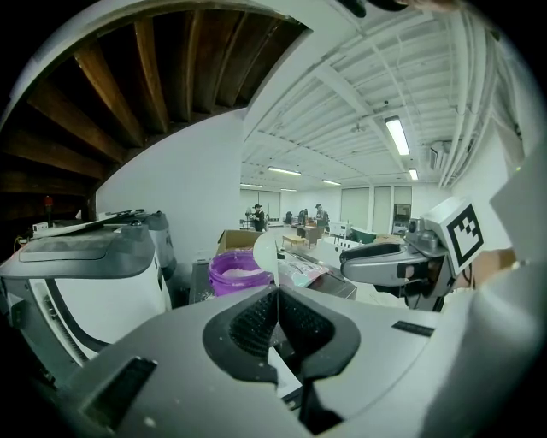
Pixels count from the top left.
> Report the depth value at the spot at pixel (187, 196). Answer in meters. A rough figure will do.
approx. 1.32 meters
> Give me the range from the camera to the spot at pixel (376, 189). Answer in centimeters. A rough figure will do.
approx. 441 centimeters
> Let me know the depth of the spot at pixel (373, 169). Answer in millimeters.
approx. 3331 millimeters
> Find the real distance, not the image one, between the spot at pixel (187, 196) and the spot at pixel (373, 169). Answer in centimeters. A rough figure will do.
approx. 476 centimeters
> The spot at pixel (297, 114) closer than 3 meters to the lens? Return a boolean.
true
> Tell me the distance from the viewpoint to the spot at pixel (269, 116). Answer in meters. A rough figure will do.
approx. 1.80 meters
